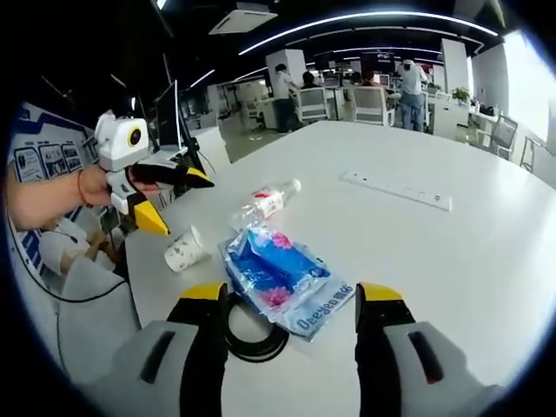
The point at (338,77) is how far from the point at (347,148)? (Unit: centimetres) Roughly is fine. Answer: 306
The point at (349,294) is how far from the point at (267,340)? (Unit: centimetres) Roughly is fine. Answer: 12
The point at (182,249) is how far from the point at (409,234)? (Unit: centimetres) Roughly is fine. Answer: 41
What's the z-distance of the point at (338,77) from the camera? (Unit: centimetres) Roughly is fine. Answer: 272
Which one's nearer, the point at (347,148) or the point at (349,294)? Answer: point at (349,294)
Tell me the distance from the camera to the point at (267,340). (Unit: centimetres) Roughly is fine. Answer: 18
